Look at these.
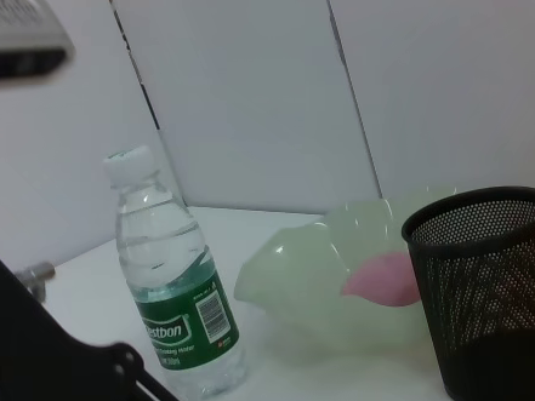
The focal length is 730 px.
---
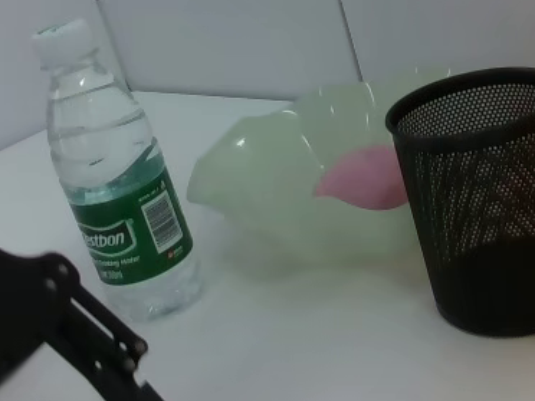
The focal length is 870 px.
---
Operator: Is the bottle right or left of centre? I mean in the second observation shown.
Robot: Left.
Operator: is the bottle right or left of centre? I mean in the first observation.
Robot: Left.
